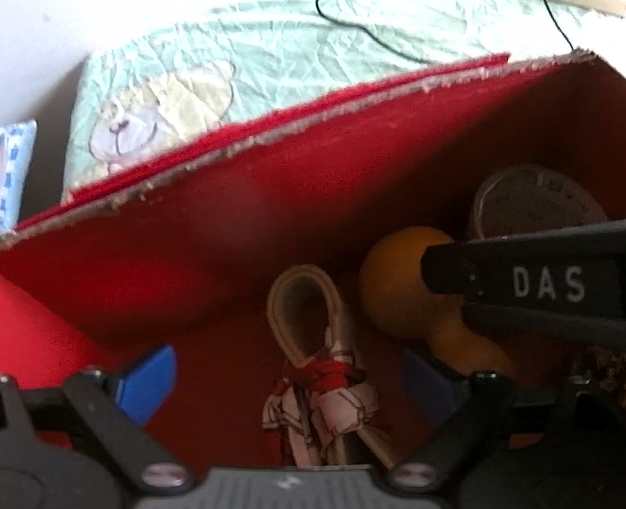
I'd like the distance from the camera to the red box located at 174,232. Give it in meters. Number only. Answer "None" if you can't see it.

0.16

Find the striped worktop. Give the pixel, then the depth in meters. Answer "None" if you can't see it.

None

farther from camera: the spot at pixel 324,165 or the spot at pixel 496,340?

spot at pixel 496,340

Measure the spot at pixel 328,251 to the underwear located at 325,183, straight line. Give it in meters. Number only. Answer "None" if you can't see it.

None

